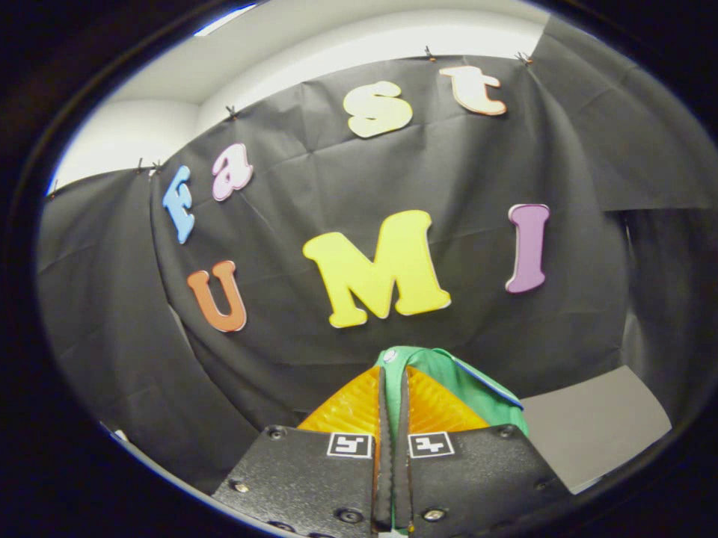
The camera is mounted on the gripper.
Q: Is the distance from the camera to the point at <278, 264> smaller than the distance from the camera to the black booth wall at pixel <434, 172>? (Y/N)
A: N.
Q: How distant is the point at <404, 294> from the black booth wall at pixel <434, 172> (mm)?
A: 389 mm.
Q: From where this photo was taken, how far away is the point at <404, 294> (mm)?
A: 652 mm.
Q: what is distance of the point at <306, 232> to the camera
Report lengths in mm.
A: 687 mm.
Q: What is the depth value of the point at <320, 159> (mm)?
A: 637 mm.
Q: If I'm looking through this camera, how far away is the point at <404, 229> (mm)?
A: 617 mm.
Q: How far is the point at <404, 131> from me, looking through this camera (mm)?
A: 563 mm.
